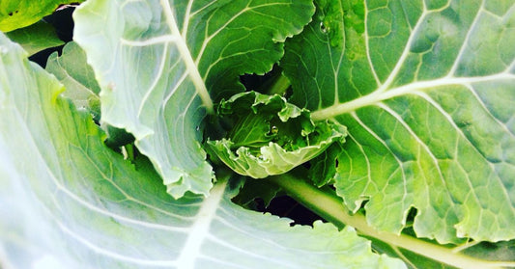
How long is it, the leafy green vegetable at (270, 135), in centimetres? A rough figure will do.
10
If I drew a straight line from the leafy green vegetable at (270, 135) to the large green leaf at (76, 78), how long would it be, in centimetres? A rough figure will do.
16
please estimate depth for the leafy green vegetable at (270, 135)
Report lengths in centimetres. A rough figure will do.
58
Estimate depth: the large green leaf at (76, 78). Report lengths in centimetres. A rough figure will do.
62
